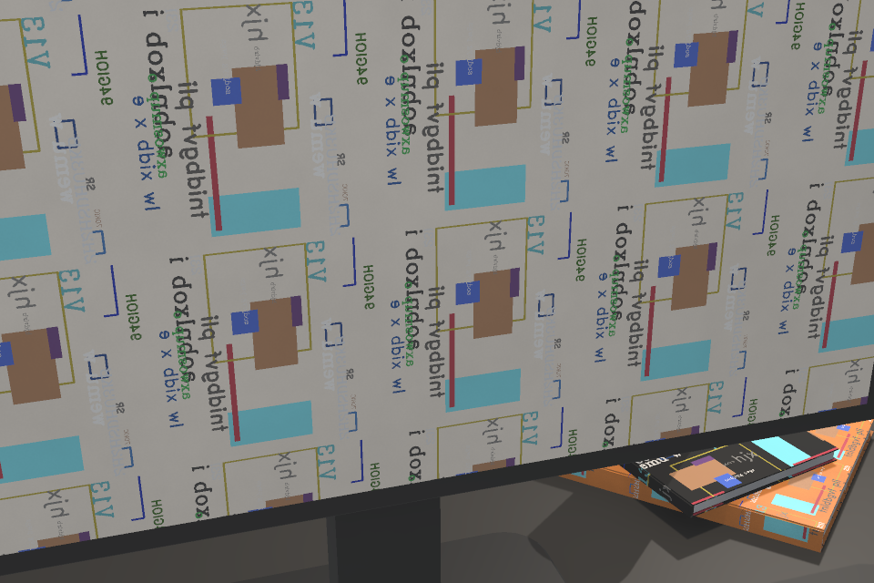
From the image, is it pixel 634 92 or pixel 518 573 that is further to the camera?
pixel 518 573

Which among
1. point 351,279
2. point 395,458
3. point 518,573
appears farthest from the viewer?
point 518,573

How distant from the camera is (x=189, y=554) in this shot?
2.356ft

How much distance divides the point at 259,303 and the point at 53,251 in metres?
0.090

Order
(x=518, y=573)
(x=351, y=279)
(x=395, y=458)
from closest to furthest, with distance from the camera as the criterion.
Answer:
1. (x=351, y=279)
2. (x=395, y=458)
3. (x=518, y=573)

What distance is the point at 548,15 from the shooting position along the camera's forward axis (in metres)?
0.506

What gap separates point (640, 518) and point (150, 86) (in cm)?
43.6

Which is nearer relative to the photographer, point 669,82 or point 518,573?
point 669,82

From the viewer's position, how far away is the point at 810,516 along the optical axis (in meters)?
0.723

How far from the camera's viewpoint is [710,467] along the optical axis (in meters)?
0.756

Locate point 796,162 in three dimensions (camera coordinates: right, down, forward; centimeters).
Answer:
(17.5, -6.3, 57.3)

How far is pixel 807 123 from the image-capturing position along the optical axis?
1.857ft

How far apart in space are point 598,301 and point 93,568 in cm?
35.4

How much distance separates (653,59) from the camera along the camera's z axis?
0.529 meters

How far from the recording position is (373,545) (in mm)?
600

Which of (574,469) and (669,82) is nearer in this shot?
(669,82)

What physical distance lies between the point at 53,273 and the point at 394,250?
14.6 centimetres

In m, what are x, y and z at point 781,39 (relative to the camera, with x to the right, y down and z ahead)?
(0.160, -0.117, 0.544)

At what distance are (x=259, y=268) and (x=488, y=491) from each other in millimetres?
322

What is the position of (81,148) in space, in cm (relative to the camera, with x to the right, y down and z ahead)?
(-14.2, -5.7, 46.9)

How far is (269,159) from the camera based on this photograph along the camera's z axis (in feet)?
1.621

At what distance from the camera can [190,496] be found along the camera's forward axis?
546 millimetres

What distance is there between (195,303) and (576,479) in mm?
363
